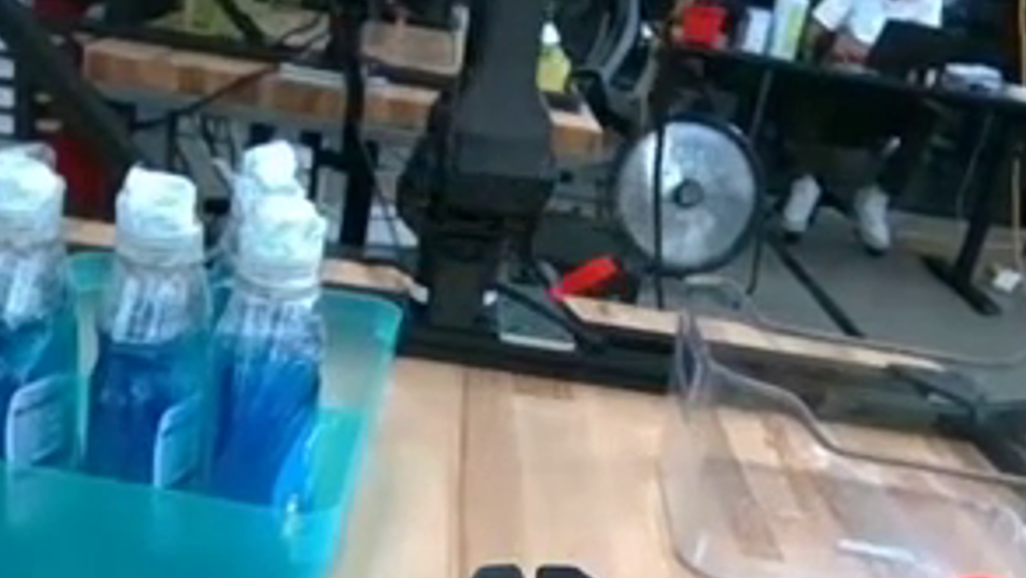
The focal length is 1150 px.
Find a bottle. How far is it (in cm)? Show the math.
Position in the image: (152, 369)
Opposite edges: (144, 480), (163, 172)
Span in pixels = √((163 - 144)² + (480 - 172)²) = 309 px
Physical span ≈ 11.2 cm
Distance from the camera = focal length × physical span / span in pixels = 1150 × 11.2 / 309 = 41.7 cm
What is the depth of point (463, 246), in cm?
73.0
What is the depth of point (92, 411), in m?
0.423
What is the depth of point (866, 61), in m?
3.886
